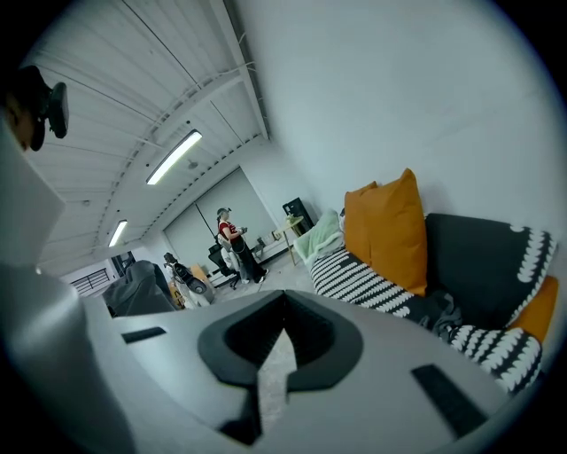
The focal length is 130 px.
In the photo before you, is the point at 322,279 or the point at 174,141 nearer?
the point at 322,279

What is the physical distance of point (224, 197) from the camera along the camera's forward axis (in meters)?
2.64

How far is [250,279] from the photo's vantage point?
2.40 m

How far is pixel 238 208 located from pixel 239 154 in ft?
3.59

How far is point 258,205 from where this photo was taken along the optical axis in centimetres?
267.8

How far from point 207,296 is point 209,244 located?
114.8 cm

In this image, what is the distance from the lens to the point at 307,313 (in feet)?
0.24

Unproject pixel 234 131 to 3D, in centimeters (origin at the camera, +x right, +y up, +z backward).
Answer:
(-87.9, 152.7, -193.8)

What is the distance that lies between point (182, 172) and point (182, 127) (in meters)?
0.98

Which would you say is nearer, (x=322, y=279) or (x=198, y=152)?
(x=322, y=279)

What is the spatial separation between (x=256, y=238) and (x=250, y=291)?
42.17 inches

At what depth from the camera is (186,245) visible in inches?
108.01

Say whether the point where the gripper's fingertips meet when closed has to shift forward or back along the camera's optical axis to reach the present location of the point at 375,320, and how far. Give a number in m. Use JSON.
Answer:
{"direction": "back", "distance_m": 0.054}

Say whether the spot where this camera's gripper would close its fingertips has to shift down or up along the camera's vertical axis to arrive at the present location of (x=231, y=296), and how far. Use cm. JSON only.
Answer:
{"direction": "down", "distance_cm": 133.7}

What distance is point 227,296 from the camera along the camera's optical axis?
232.0 centimetres

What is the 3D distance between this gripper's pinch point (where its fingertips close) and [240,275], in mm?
2688

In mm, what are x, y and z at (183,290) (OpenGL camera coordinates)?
(-1982, -1318, -2066)

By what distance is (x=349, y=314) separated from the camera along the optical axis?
62 millimetres

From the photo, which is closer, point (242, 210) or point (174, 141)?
point (174, 141)

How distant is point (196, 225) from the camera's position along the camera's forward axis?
8.827 ft

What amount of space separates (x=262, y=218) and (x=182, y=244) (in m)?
2.11

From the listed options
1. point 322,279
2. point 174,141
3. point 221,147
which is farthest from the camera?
point 221,147

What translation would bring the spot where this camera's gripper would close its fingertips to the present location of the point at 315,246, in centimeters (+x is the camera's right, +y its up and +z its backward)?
(20.8, -11.0, -79.5)

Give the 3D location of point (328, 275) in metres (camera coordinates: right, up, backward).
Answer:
(0.254, -0.324, -0.769)

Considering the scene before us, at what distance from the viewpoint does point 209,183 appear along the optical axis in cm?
252.1

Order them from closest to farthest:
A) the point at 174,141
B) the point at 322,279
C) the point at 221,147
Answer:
1. the point at 322,279
2. the point at 174,141
3. the point at 221,147

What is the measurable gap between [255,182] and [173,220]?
7.281 ft
